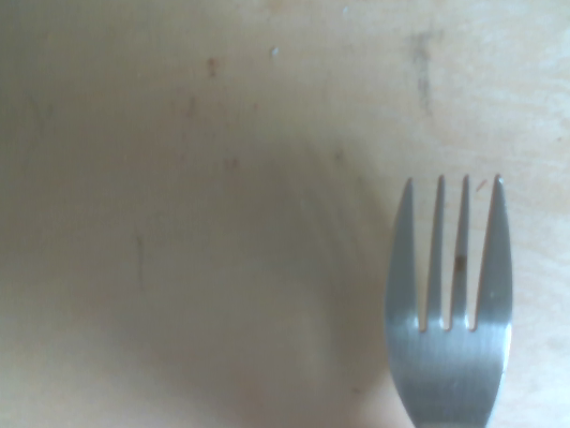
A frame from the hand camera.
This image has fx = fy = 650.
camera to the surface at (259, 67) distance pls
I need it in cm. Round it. Roughly 16 cm
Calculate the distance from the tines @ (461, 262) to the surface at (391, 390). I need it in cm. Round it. Roughly 4 cm
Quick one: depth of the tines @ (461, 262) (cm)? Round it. Roughly 14 cm
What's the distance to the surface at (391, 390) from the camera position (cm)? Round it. Roughly 16 cm
